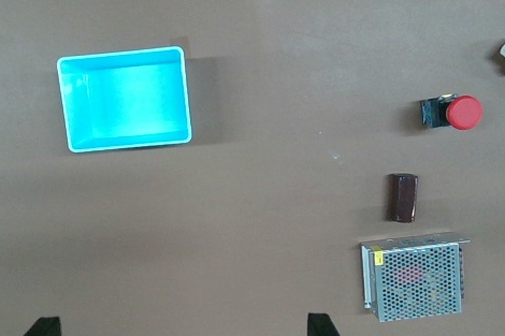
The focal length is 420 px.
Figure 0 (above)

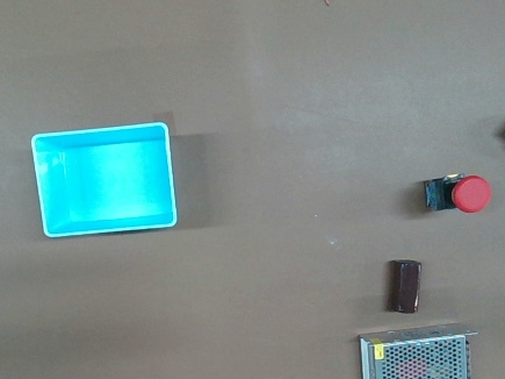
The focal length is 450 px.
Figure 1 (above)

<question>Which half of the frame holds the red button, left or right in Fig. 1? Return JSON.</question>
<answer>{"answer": "right"}</answer>
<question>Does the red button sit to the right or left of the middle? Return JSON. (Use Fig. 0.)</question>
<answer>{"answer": "right"}</answer>
